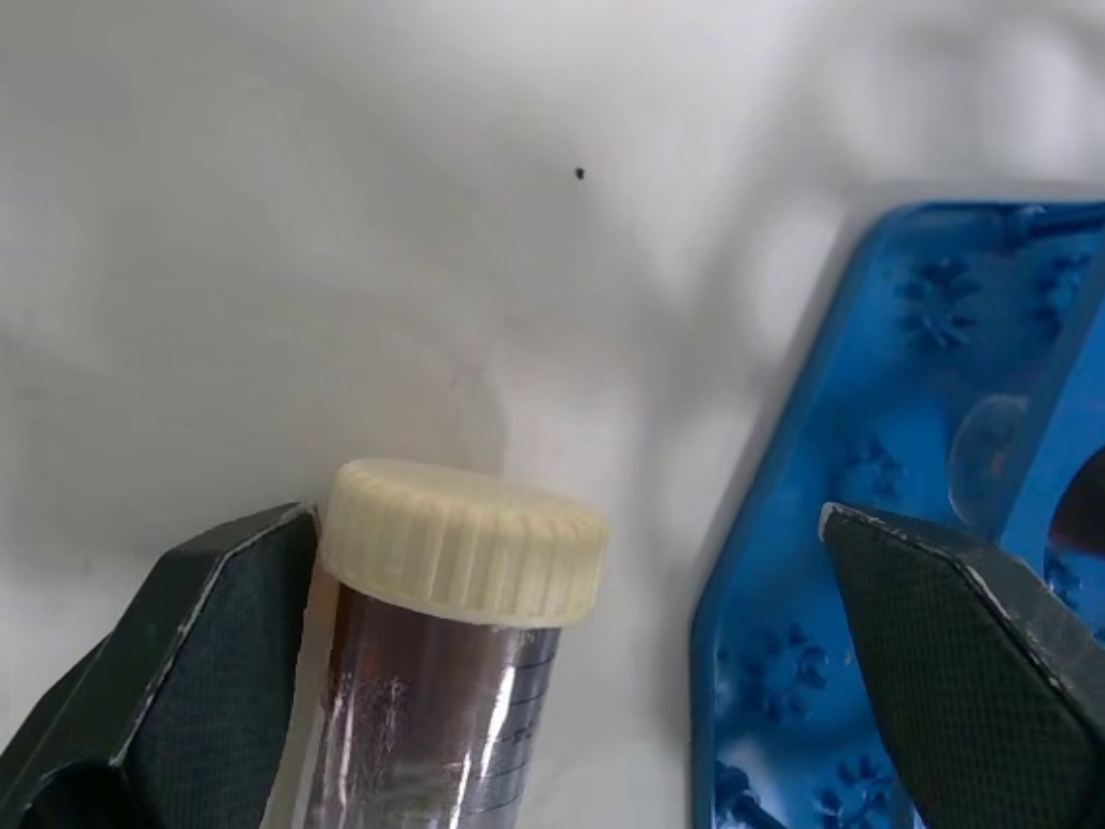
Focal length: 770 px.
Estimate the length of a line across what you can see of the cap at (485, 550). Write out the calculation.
Actual span ≈ 3.5 cm
Edges: (322, 515), (599, 576)
Span in the image = √((599 − 322)² + (576 − 515)²) = 284 px
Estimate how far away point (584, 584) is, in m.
0.095
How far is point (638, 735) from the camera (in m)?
0.133
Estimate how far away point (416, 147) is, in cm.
10.0
